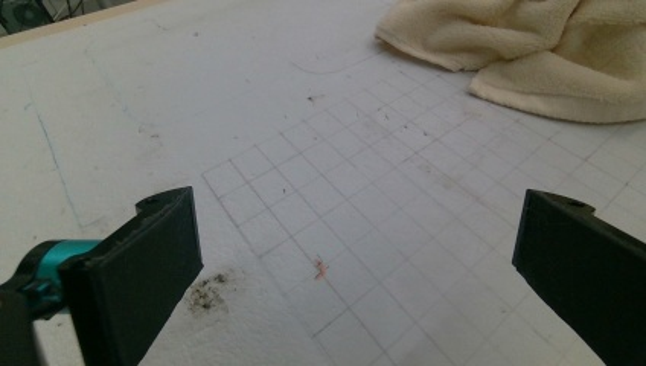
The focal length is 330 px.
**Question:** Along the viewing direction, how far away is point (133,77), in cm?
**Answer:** The depth is 27.4 cm.

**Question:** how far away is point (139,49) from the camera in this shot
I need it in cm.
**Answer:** Its depth is about 30.2 cm.

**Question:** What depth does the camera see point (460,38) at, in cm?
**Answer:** I'd estimate 25.5 cm.

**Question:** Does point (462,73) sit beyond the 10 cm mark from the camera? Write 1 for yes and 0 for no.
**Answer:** 1

